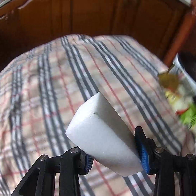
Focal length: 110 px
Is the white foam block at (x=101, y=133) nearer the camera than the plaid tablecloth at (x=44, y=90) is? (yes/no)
Yes
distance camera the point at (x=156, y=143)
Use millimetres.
115 millimetres
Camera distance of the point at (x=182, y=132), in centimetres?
12.0 centimetres
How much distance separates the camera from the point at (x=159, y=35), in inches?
27.4 inches
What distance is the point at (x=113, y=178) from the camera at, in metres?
0.095 metres
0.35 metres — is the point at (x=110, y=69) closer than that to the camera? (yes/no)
Yes
